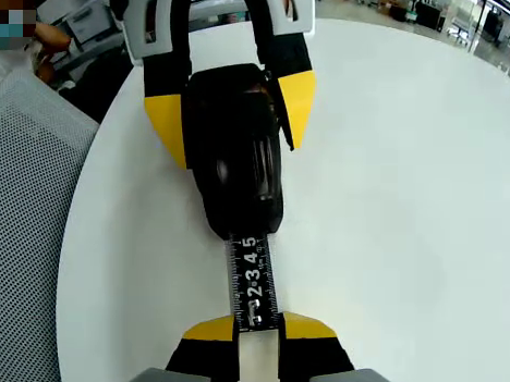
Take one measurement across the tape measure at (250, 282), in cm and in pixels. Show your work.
Physical span ~ 2.2 cm
Opposite edges: (231, 285), (272, 279)
Apparent span = sqrt((272 - 231)**2 + (285 - 279)**2) = 41 px
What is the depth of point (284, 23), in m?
0.088
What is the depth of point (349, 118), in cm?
19.7
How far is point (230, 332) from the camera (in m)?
0.083
